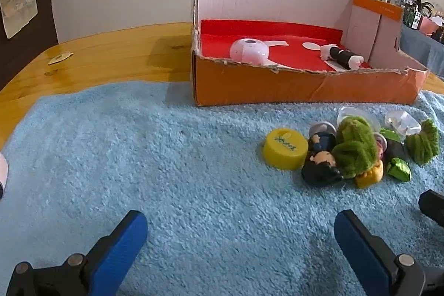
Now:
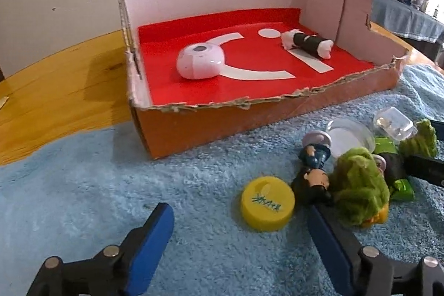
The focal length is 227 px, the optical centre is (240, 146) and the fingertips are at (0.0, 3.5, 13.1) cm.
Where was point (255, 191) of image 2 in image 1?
[278, 134]
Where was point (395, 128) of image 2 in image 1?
[404, 128]
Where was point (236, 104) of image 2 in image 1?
[269, 67]
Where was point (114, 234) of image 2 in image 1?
[150, 145]
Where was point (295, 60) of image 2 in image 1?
[328, 67]
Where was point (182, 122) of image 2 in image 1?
[227, 74]
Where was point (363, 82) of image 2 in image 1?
[378, 85]
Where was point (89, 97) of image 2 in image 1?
[151, 62]
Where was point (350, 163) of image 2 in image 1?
[345, 124]
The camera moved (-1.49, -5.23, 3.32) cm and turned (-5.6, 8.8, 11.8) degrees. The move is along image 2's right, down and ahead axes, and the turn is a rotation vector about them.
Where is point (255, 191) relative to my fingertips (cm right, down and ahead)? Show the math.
In image 1: (278, 134)
Lens distortion: small
Without the rotation = (278, 134) rotated by (5.6, -8.8, -11.8) degrees = (238, 108)
Shift in y = 108 − 191 = -83 px
Pixels from centre = 108 − 146 = -38 px
Depth = (focal length × move down − pixels from centre × move ahead) ÷ shift = (227 × (-5.23) − (-38) × 3.32) ÷ (-83) = (-1187.21 − (-126.16)) ÷ (-83) = -1061.05 ÷ (-83) = 12.8 cm
Right of the camera = (x − centre x) × depth ÷ focal length = (255 − 240) × 12.8 ÷ 227 = 0.8 cm
Down from the camera = (y − centre y) × depth ÷ focal length = (191 − 146) × 12.8 ÷ 227 = 2.5 cm
Offset = (right, down, depth) − fingertips = (0.8, 2.5, 12.8) − (0.0, 3.5, 13.1) = (0.8, -1.0, -0.3) cm
Between the fingers? yes
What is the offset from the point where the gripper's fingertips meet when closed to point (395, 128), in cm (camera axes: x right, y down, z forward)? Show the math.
In image 1: (404, 128)
Lens distortion: too large to triangulate
Estimated depth ≈ 17.0 cm
Right of the camera ≈ 14.0 cm
Down from the camera ≈ -1.6 cm
Offset = (right, down, depth) − fingertips = (14.0, -1.6, 17.0) − (0.0, 3.5, 13.1) = (14.0, -5.1, 3.9) cm
Between the fingers? no
